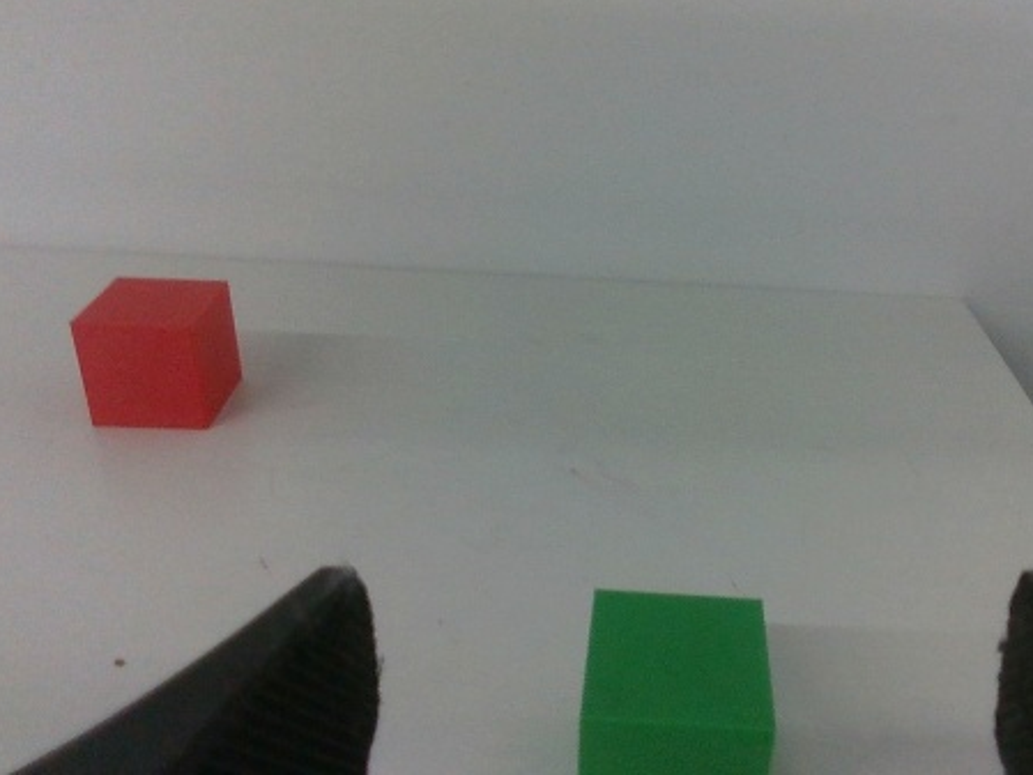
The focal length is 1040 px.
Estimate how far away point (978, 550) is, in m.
0.424
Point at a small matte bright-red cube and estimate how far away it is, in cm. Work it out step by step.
Pixel: (157, 327)
Edge pixels: (156, 279), (156, 426)
Size in pixels = 426 − 279 = 147 px
True size ≈ 6.7 cm
Distance = focal length × true size ÷ size in pixels = 1040 × 6.7 ÷ 147 = 47.4 cm
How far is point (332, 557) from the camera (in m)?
0.386
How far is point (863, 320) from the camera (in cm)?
61.7
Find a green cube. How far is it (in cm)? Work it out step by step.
Pixel: (677, 681)
Edge pixels: (585, 681), (769, 681)
Size in pixels = 769 − 585 = 184 px
True size ≈ 5.0 cm
Distance = focal length × true size ÷ size in pixels = 1040 × 5.0 ÷ 184 = 28.3 cm
